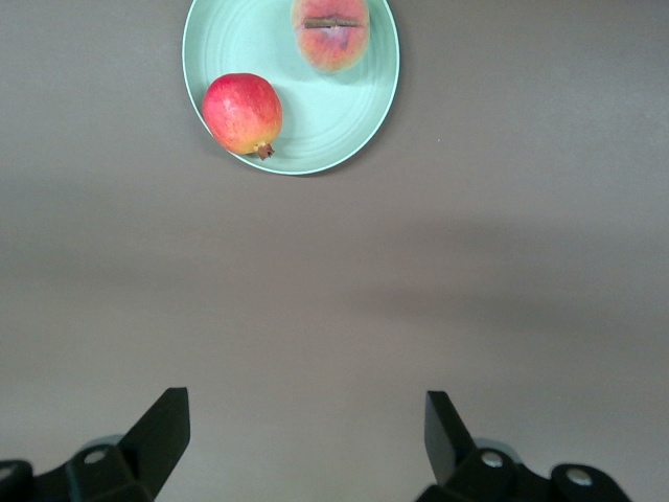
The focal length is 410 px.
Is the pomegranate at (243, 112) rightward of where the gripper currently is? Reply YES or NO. NO
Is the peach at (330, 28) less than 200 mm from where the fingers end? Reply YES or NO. NO
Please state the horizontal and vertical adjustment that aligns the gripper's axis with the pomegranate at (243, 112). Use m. The sideways and vertical offset from the gripper's axis to the pomegranate at (243, 112) is 0.077 m left and 0.167 m up.
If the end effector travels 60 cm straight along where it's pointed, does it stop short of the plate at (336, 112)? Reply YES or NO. NO
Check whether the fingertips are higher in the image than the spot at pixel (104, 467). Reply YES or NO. YES.
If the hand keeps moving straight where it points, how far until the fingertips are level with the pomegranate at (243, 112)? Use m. Along the tool axis, the pomegranate at (243, 112) sits beyond the tool tip by 0.243 m.
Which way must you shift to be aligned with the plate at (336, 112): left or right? With respect to the fingers, the plate at (336, 112) is located on the right.
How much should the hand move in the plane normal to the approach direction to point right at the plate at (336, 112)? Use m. To line the gripper up with the plate at (336, 112) in its own frame, it should move 0.013 m right and 0.181 m up.
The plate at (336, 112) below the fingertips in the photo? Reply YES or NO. NO.
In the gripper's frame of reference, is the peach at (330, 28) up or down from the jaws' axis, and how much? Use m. The up/down move of the end effector in its own frame that lines it up with the peach at (330, 28) is 0.238 m up.
